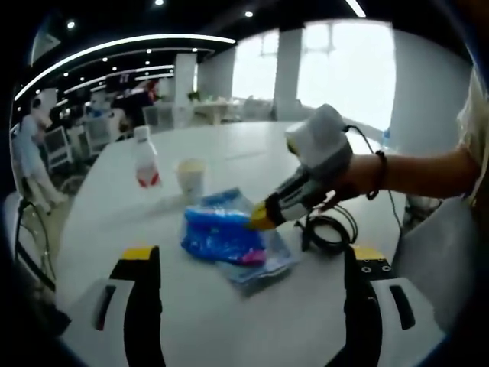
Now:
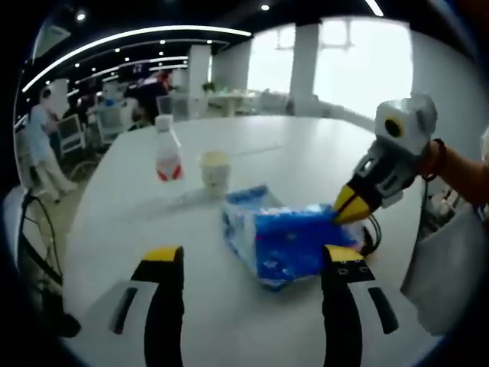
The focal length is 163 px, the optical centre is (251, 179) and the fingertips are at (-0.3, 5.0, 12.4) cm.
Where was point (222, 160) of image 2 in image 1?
[197, 167]
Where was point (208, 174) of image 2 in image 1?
[185, 180]
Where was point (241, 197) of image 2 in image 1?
[214, 200]
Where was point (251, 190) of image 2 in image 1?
[224, 194]
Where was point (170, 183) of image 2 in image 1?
[148, 189]
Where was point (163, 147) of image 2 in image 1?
[142, 156]
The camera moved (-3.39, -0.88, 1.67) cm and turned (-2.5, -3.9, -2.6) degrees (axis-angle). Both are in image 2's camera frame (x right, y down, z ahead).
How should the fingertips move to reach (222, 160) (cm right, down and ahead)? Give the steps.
In image 1: (197, 167)
Lens distortion: too large to triangulate
Estimated depth ≈ 32.3 cm
Right of the camera = (x − centre x) × depth / focal length = (222 − 251) × 32.3 / 163 = -5.7 cm
Down from the camera = (y − centre y) × depth / focal length = (160 − 179) × 32.3 / 163 = -3.8 cm
Offset = (right, down, depth) − fingertips = (-5.7, -3.8, 32.3) − (-0.3, 5.0, 12.4) = (-5.4, -8.8, 19.9) cm
Would the fingertips close on that exact spot? no
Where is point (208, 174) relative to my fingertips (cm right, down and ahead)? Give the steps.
In image 1: (185, 180)
Lens distortion: too large to triangulate
Estimated depth ≈ 29.7 cm
Right of the camera = (x − centre x) × depth / focal length = (208 − 251) × 29.7 / 163 = -7.8 cm
Down from the camera = (y − centre y) × depth / focal length = (174 − 179) × 29.7 / 163 = -0.9 cm
Offset = (right, down, depth) − fingertips = (-7.8, -0.9, 29.7) − (-0.3, 5.0, 12.4) = (-7.5, -5.9, 17.3) cm
Would the fingertips close on that exact spot? no
